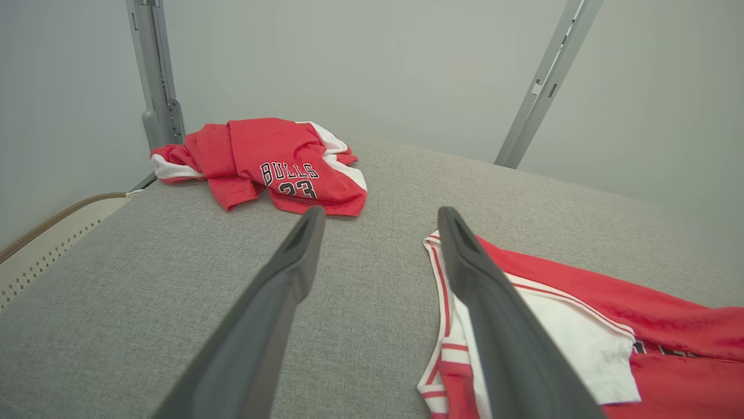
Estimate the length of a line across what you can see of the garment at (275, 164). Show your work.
True size ≈ 24.0 cm
Edges: (151, 160), (357, 168)
Apparent size = sqrt((357 - 151)^2 + (168 - 160)^2) = 206 px
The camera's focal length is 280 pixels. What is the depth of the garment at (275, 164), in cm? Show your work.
Distance from the camera = focal length * true size / apparent size = 280 * 24.0 / 206 = 32.6 cm
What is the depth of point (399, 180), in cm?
39.7
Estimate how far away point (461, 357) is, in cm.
20.1
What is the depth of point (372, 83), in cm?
76.4
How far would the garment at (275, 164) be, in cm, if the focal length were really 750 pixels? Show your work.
Distance from the camera = focal length * true size / apparent size = 750 * 24.0 / 206 = 87.4 cm
